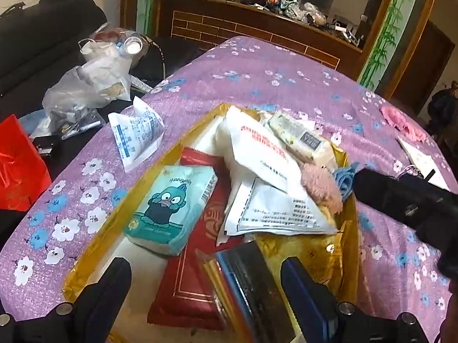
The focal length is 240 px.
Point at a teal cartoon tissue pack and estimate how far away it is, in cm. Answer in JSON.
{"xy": [162, 223], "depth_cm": 17.0}
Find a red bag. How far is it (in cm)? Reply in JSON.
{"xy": [4, 173], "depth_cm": 55.5}
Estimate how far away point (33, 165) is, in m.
0.55
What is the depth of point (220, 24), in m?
1.02
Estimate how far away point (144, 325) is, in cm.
15.0
